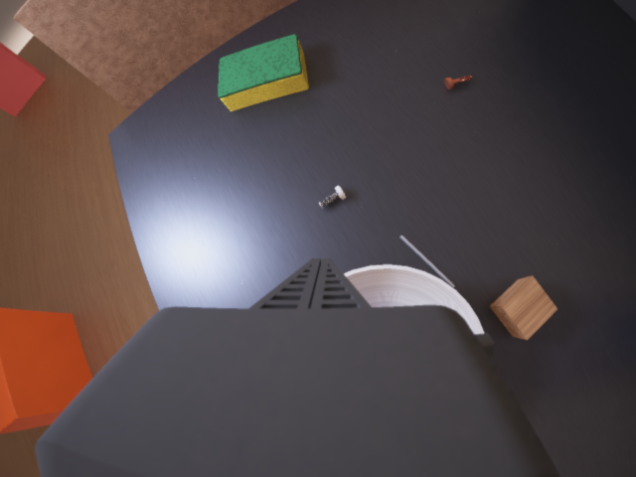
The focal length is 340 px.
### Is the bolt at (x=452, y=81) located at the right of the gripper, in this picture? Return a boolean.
true

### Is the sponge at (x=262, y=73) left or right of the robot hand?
left

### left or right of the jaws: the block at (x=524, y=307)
right

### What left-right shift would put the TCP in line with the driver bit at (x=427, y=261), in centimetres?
right by 9.7 cm

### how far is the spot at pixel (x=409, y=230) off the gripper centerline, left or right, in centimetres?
right by 8.1 cm

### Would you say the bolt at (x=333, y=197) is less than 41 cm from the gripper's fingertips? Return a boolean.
true

